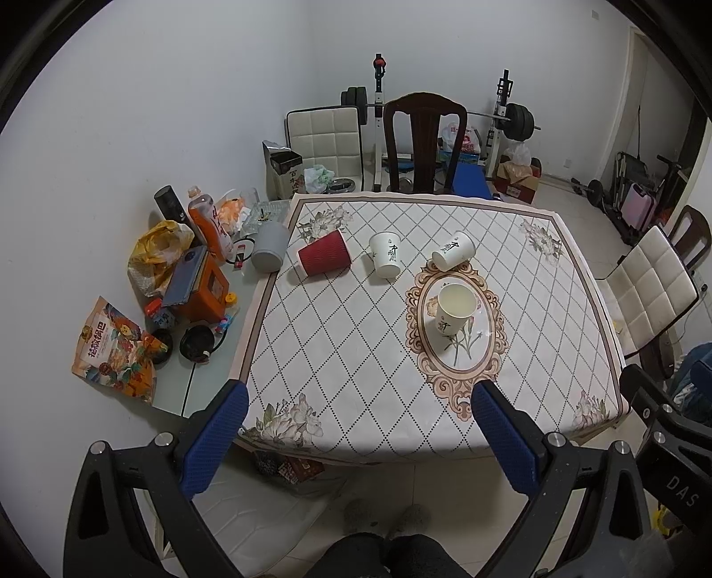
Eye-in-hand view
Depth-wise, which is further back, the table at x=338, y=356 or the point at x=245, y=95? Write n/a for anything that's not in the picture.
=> The point at x=245, y=95.
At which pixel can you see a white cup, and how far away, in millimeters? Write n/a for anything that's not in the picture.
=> x=386, y=254, 583 mm
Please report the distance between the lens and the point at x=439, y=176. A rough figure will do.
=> About 1759 mm.
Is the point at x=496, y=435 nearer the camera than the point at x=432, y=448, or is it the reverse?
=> The point at x=496, y=435.
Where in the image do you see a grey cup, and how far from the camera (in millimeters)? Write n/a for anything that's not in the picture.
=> x=268, y=252, 595 mm
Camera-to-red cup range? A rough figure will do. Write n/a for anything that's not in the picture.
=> About 591 mm.
